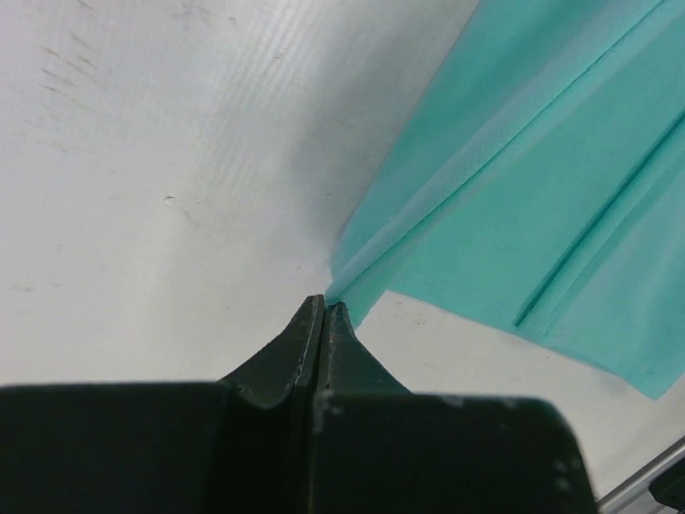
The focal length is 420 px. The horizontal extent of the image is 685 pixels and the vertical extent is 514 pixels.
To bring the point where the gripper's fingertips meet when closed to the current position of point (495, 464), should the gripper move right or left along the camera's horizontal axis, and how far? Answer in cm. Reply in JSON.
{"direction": "right", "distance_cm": 1.6}

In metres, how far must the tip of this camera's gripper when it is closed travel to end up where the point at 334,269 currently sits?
0.094

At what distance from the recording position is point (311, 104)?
200 millimetres

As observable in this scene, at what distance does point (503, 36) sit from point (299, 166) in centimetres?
11.1

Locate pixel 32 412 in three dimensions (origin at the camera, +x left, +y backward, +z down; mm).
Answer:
(24, -32, 12)

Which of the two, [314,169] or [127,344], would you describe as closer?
[314,169]

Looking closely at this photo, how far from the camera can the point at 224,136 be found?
0.207m

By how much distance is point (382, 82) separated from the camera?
0.196m

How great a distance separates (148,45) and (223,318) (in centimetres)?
15.1

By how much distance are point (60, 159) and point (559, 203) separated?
261mm

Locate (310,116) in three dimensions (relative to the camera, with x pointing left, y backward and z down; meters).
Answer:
(0.014, -0.203, -0.070)

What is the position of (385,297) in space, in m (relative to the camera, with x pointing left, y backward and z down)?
(-0.027, -0.252, 0.021)

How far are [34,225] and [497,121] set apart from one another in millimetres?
249

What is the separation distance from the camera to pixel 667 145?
0.210 metres

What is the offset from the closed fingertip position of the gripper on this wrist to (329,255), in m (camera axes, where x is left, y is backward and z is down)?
(0.001, -0.089, -0.021)

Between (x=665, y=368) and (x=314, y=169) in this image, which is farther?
(x=665, y=368)

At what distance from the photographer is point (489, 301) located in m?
0.253

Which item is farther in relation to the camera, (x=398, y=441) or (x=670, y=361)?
(x=670, y=361)

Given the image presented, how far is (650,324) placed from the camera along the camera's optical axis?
26.0 cm

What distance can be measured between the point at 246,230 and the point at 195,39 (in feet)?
0.311

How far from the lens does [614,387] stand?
0.285 meters

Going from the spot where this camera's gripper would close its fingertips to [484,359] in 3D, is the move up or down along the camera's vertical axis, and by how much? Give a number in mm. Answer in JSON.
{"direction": "down", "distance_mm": 46}

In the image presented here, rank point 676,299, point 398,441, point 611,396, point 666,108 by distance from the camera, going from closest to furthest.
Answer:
1. point 398,441
2. point 666,108
3. point 676,299
4. point 611,396

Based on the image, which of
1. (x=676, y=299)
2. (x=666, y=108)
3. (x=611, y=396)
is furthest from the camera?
(x=611, y=396)

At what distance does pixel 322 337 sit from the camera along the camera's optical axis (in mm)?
106

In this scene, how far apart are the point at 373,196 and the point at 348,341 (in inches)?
5.16

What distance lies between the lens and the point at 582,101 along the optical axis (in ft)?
0.653
